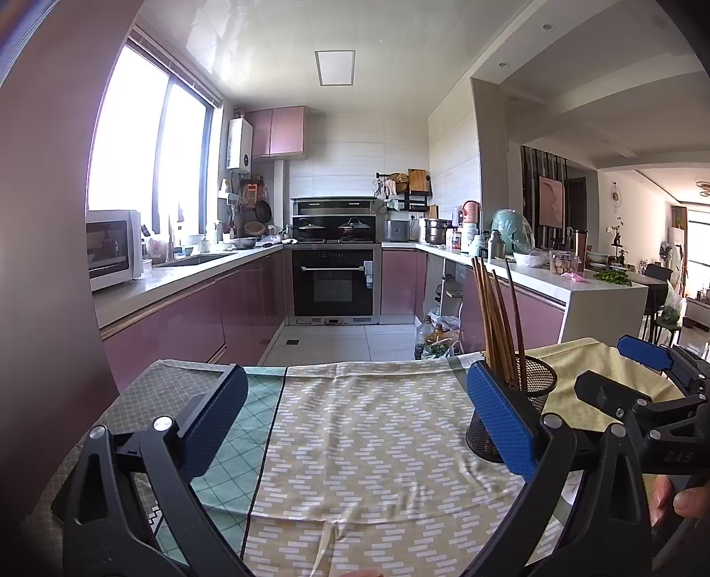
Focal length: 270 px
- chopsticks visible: True.
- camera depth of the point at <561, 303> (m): 0.7
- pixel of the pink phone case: Not in view.
